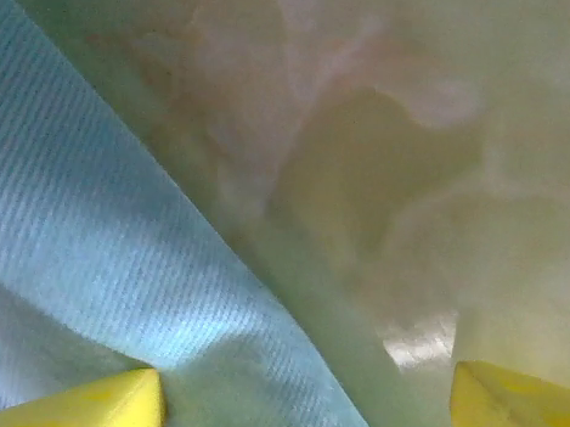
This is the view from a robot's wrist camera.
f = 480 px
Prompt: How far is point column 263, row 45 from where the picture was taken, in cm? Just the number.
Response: 8.7

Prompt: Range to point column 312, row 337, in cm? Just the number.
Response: 10.7

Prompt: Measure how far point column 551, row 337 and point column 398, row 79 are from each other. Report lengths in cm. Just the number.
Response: 5.6

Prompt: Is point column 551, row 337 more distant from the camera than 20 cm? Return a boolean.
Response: False

